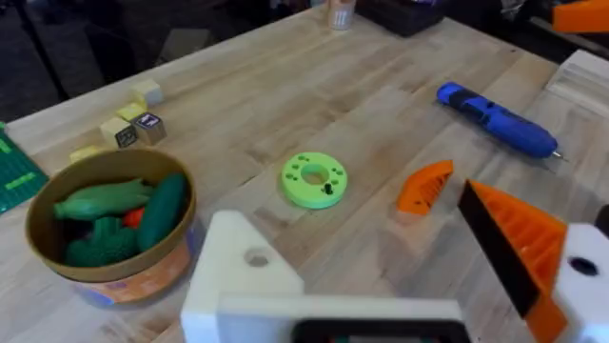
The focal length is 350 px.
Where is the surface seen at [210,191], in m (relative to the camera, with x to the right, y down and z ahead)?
(-0.122, 0.023, 0.462)

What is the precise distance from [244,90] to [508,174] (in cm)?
45.8

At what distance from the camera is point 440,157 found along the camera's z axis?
54.8 centimetres

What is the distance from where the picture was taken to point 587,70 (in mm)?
689

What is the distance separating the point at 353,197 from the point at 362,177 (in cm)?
4.1

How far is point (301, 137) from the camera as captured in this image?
0.551m

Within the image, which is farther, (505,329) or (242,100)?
(242,100)

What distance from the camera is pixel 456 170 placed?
53.2 cm

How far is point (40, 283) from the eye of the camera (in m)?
0.362

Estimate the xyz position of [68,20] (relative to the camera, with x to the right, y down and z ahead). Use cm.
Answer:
(-157.0, -103.7, 232.6)

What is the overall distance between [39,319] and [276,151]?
0.337m

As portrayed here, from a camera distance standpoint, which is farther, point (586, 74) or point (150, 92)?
point (586, 74)

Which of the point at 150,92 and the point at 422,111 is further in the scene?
the point at 422,111

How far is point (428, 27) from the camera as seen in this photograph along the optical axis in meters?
0.853

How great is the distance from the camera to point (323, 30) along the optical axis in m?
0.804

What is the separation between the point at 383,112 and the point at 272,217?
297 millimetres

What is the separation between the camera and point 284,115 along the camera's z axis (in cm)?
58.4

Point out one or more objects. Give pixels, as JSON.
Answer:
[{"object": "holder", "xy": [239, 272]}]
